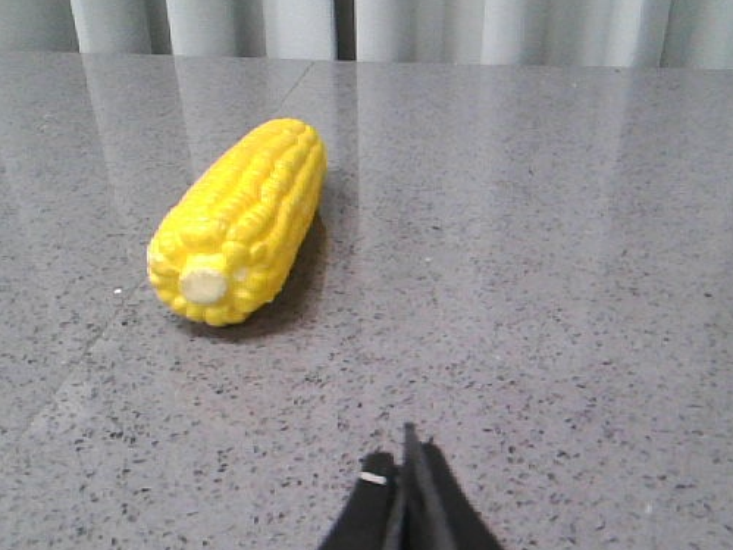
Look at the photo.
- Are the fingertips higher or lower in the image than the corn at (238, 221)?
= lower
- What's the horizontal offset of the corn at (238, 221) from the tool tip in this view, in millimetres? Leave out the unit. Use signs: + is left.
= +58
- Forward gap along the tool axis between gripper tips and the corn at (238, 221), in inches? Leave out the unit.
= 5.9
